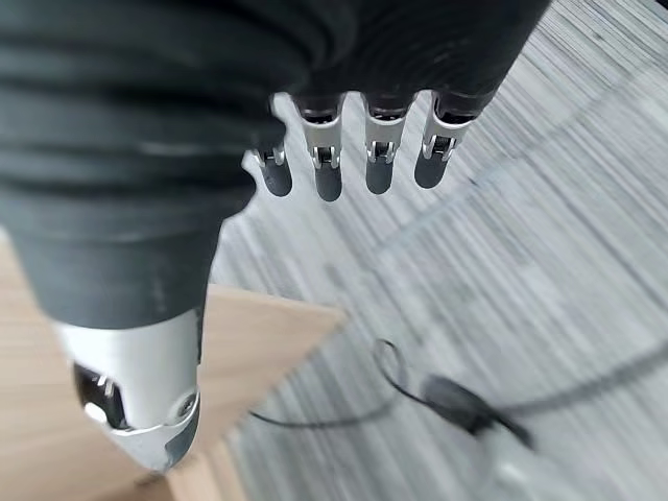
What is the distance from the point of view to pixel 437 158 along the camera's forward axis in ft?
0.536

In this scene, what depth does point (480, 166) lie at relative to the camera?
0.639 metres

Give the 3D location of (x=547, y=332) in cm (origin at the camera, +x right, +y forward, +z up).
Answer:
(37.8, 54.8, -11.0)

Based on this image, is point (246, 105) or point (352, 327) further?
point (352, 327)

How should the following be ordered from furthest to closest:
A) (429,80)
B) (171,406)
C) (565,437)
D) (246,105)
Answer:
(565,437) > (171,406) > (429,80) > (246,105)

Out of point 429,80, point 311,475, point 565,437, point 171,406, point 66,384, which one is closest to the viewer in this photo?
point 429,80

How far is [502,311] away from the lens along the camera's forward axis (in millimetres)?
580

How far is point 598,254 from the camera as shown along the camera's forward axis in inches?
21.22

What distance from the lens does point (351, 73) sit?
0.221 feet

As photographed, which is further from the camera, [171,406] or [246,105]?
[171,406]

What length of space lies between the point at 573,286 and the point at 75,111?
2.225 ft

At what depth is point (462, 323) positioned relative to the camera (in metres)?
0.601

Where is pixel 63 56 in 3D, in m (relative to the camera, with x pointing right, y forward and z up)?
(-0.024, 0.031, 0.020)

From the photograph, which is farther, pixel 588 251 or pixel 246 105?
pixel 588 251

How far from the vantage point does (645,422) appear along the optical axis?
47.9 cm

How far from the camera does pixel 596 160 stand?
56.4cm

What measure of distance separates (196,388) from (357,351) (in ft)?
1.908

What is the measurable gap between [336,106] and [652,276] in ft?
2.122

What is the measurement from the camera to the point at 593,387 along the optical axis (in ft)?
1.677

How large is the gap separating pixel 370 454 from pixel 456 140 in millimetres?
632

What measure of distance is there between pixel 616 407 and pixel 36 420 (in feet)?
2.386

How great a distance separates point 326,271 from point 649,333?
54.2 centimetres

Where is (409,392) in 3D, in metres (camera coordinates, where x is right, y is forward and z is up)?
(0.171, 0.617, -0.236)
